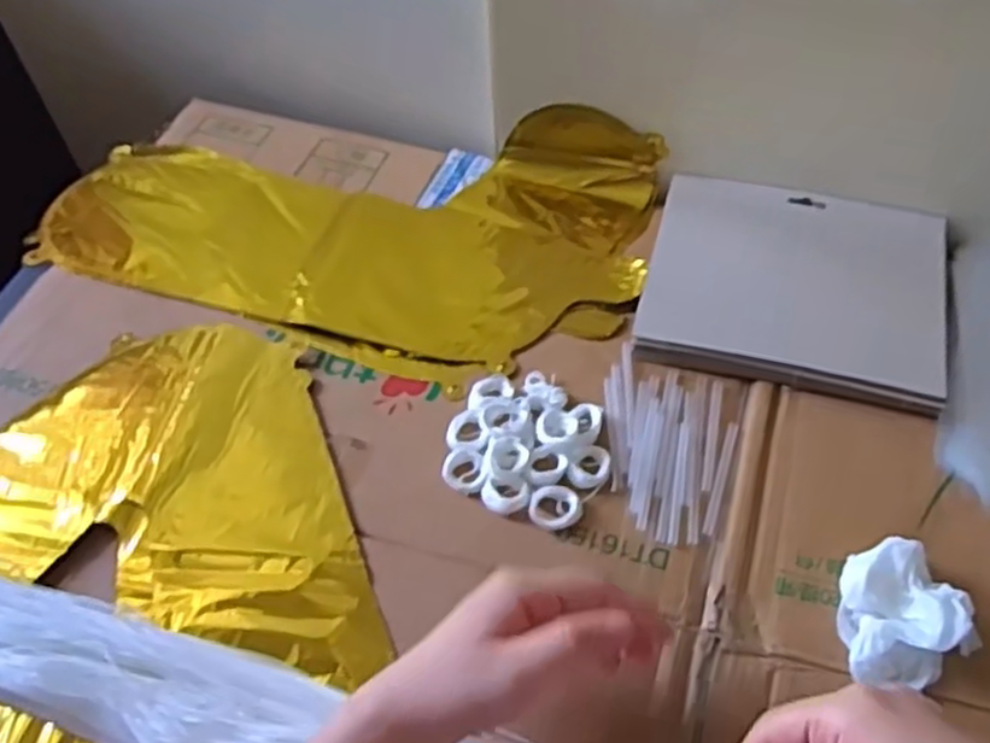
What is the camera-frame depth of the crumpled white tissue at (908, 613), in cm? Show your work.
Edges: (908, 538), (908, 689)
Actual size across the line of sight ≈ 7.8 cm
Size in the image = 689 − 538 = 151 px
Focal length ≈ 890 px
Depth = focal length × actual size ÷ size in the image = 890 × 7.8 ÷ 151 = 46.0 cm
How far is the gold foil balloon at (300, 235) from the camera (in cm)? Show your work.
Edges: (28, 259), (657, 199)
Actual size across the line of sight ≈ 43.2 cm
Size in the image = √((657 − 28)² + (259 − 199)²) = 632 px
Depth = focal length × actual size ÷ size in the image = 890 × 43.2 ÷ 632 = 60.8 cm
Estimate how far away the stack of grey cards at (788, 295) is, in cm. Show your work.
Edges: (647, 263), (947, 323)
Actual size across the line of sight ≈ 19.9 cm
Size in the image = √((947 − 647)² + (323 − 263)²) = 306 px
Depth = focal length × actual size ÷ size in the image = 890 × 19.9 ÷ 306 = 57.9 cm
